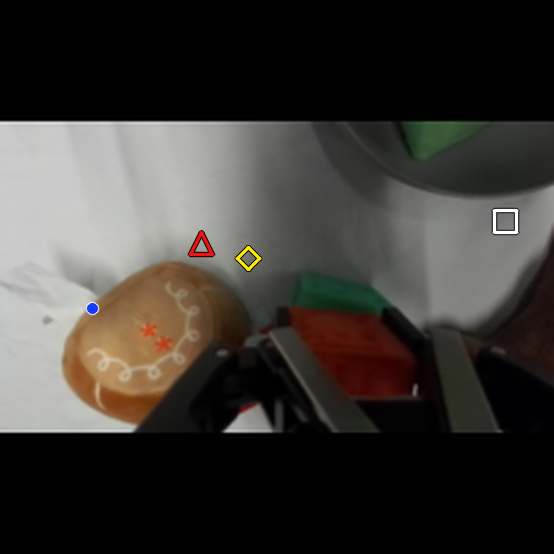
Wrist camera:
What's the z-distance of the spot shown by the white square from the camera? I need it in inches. 8.4 in
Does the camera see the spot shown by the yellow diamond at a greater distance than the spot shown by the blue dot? yes
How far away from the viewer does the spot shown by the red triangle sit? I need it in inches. 8.9 in
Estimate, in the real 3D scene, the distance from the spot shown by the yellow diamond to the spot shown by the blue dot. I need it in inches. 4.1 in
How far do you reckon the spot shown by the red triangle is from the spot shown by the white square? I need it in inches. 8.7 in
